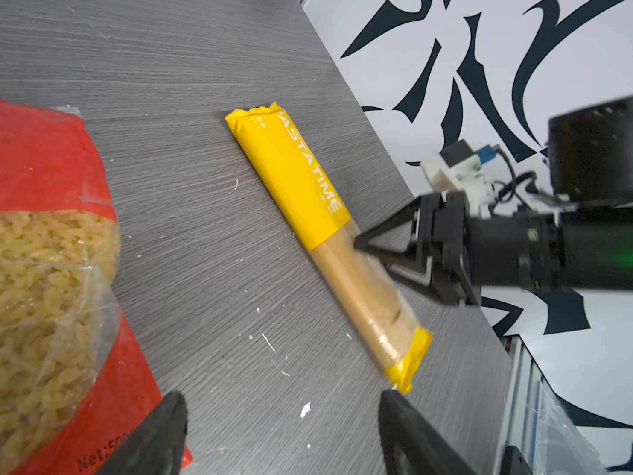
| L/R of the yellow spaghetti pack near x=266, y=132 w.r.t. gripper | Left |
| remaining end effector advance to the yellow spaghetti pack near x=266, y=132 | 23.2 cm |
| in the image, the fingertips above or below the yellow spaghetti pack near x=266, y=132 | Below |
